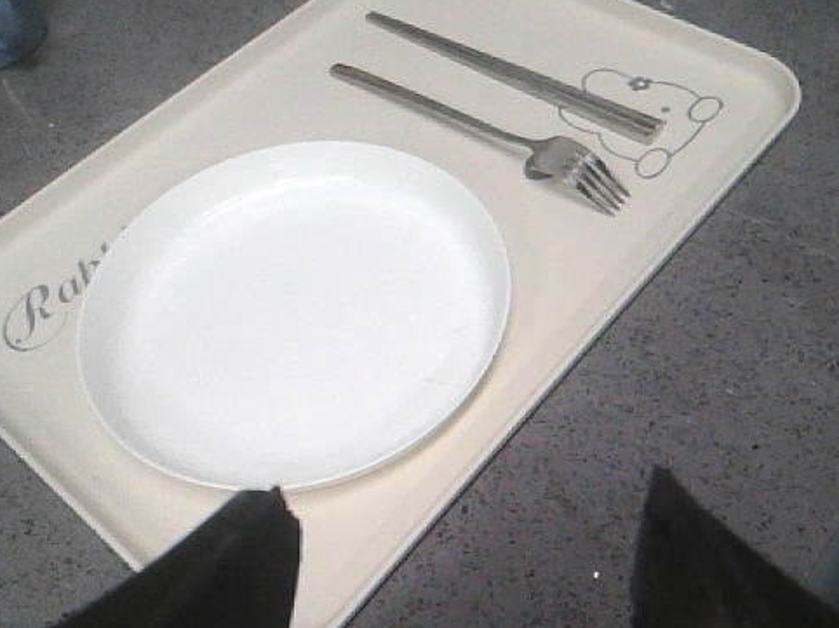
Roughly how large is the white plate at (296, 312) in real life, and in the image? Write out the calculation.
Real size ≈ 18.1 cm
Edge pixels: (82, 315), (505, 315)
Size in pixels = 505 − 82 = 423 px
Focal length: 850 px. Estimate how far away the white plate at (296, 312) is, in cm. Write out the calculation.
Distance from the camera = focal length × real size ÷ size in pixels = 850 × 18.1 ÷ 423 = 36.4 cm
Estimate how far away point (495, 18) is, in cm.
49.0
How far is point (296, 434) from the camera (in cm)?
34.4
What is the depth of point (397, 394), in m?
0.351
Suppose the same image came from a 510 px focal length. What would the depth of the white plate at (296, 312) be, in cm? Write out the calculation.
Distance from the camera = focal length × real size ÷ size in pixels = 510 × 18.1 ÷ 423 = 21.8 cm
